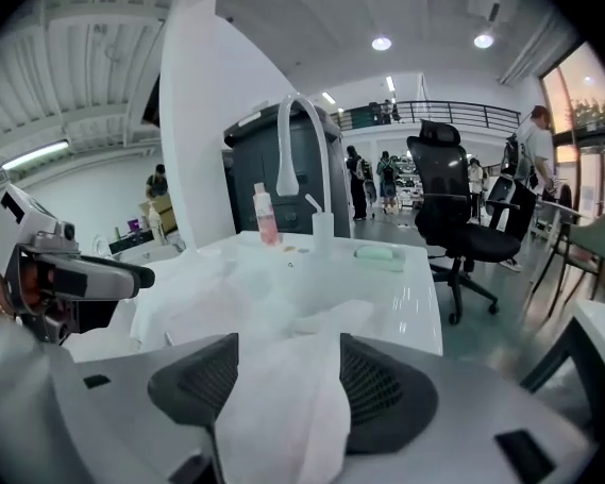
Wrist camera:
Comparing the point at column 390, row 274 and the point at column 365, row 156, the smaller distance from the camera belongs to the point at column 390, row 274.
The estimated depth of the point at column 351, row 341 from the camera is 9.0 cm.
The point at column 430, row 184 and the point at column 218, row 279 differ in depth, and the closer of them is the point at column 218, row 279.
